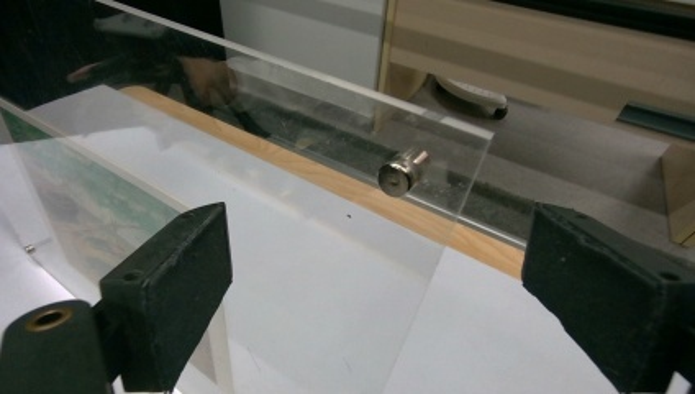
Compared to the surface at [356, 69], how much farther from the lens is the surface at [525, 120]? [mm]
285 mm.
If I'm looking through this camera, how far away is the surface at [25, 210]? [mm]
357 mm.
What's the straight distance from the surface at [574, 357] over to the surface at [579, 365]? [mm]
6 mm.
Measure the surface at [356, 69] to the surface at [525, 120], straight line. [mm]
875 mm.
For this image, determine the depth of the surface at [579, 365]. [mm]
272 mm.
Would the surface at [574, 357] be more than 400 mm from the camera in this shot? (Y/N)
N.
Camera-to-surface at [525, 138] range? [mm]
1584 mm.
